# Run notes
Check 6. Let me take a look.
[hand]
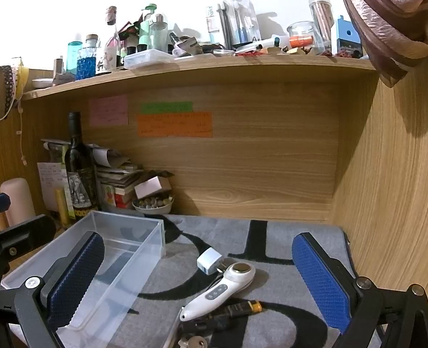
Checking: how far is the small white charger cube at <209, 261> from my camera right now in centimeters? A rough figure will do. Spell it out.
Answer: Thirty-six centimetres
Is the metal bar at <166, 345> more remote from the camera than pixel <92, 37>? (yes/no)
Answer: No
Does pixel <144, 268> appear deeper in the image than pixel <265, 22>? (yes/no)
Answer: No
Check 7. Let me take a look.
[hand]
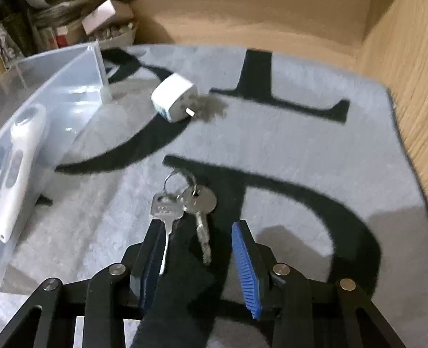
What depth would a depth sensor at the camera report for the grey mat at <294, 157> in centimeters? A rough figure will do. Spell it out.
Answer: Nineteen centimetres
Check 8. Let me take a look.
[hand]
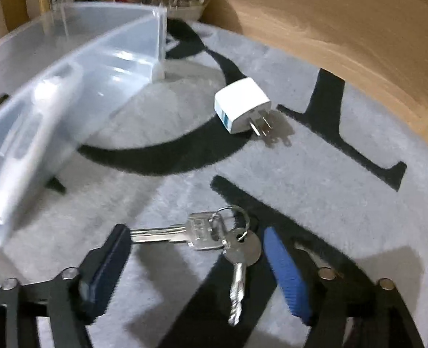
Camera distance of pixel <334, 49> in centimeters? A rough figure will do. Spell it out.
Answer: Twenty-nine centimetres
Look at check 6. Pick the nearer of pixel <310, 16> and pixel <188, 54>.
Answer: Pixel <188, 54>
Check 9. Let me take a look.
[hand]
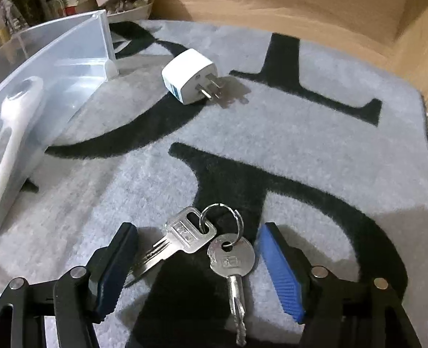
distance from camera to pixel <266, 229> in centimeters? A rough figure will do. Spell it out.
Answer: Eleven centimetres
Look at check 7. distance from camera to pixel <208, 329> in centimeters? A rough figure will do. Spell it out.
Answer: Eleven centimetres
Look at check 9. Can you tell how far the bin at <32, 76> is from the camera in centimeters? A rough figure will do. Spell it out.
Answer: Eleven centimetres
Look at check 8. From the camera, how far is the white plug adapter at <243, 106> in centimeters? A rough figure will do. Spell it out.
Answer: Sixteen centimetres
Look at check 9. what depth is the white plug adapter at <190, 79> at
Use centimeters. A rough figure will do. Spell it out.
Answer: Sixteen centimetres
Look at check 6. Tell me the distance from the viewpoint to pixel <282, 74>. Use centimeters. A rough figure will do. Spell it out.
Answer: Thirty-seven centimetres
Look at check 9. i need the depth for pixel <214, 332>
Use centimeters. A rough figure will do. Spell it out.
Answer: Nine centimetres
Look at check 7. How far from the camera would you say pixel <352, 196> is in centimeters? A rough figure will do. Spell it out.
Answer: Sixteen centimetres
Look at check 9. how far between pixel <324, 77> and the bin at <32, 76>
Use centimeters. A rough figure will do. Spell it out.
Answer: Twenty-eight centimetres
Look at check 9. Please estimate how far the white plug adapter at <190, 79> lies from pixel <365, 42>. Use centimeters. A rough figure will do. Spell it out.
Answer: Thirty-three centimetres
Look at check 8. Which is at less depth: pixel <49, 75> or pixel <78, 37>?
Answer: Pixel <49, 75>
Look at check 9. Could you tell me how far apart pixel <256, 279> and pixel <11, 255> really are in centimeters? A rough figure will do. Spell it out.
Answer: Sixteen centimetres
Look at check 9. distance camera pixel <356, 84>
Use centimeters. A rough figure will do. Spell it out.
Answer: Twenty-one centimetres
